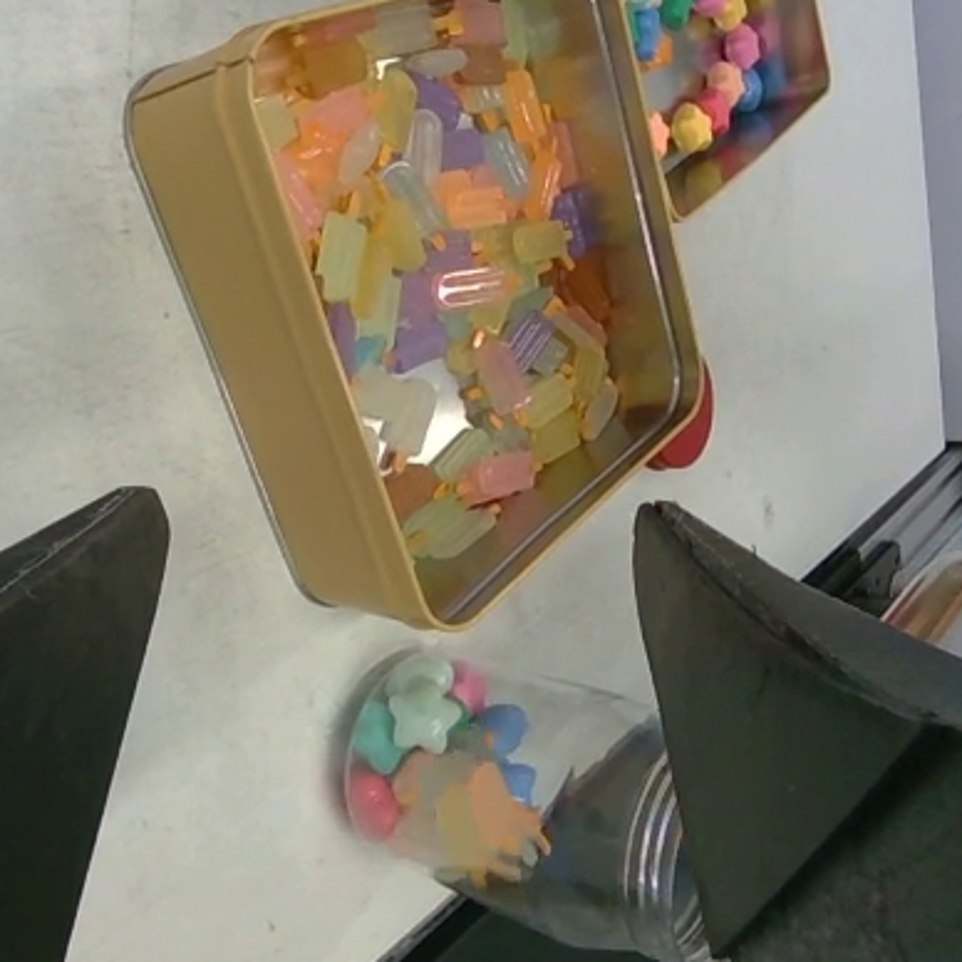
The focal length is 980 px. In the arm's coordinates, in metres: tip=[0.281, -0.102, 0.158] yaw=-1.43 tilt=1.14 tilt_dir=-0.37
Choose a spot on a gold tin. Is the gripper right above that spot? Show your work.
Gold tin: pixel (199, 152)
Where the gripper would land: (8, 484)
Offset right in the image ≈ 0.035 m
Offset up in the image ≈ 0.087 m
Image right, in the arm's axes = (cos(yaw), sin(yaw)) = (cos(-1.43), sin(-1.43)) = (0.140, -0.990)
Image up, in the arm's axes = (-sin(yaw), cos(yaw)) = (0.990, 0.140)
Move = offset right × image right + offset up × image up = 0.035 × (0.140, -0.990) + 0.087 × (0.990, 0.140) = (0.091, -0.022) m
Goal = tip + move = (0.281, -0.102) + (0.091, -0.022) = (0.372, -0.124) m
Distance to move = √(0.091² + (-0.022)²) = 0.094 m
Lined up (within 0.02 m)? 0.094 ≥ 0.02, so no
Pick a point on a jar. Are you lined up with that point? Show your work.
Jar: pixel (524, 789)
Where the gripper would land: (8, 484)
Offset right in the image ≈ 0.124 m
Offset up in the image ≈ -0.090 m
Image right, in the arm's axes = (cos(yaw), sin(yaw)) = (cos(-1.43), sin(-1.43)) = (0.140, -0.990)
Image up, in the arm's axes = (-sin(yaw), cos(yaw)) = (0.990, 0.140)
Move = offset right × image right + offset up × image up = 0.124 × (0.140, -0.990) + (-0.090) × (0.990, 0.140) = (-0.072, -0.135) m
Goal = tip + move = (0.281, -0.102) + (-0.072, -0.135) = (0.209, -0.237) m
Distance to move = √((-0.072)² + (-0.135)²) = 0.153 m
Lined up (within 0.02 m)? 0.153 ≥ 0.02, so no
